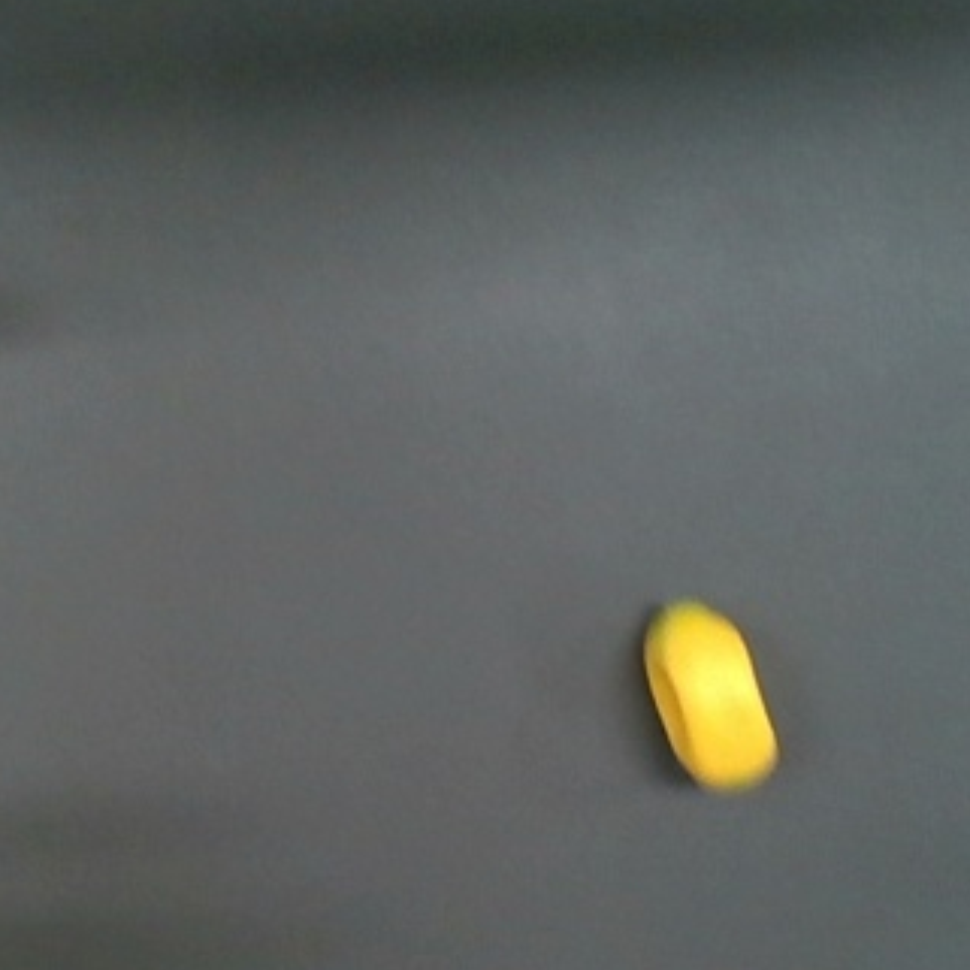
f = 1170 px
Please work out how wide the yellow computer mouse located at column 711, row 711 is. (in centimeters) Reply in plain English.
The yellow computer mouse located at column 711, row 711 is roughly 5 centimetres across.
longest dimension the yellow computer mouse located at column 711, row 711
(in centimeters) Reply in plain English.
The length of the yellow computer mouse located at column 711, row 711 is about 9 centimetres.
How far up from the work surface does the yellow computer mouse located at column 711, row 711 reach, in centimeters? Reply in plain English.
The yellow computer mouse located at column 711, row 711 stands 5 centimetres high.
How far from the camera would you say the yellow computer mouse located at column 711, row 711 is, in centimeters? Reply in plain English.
The yellow computer mouse located at column 711, row 711 has a depth from the camera of 51 centimetres.
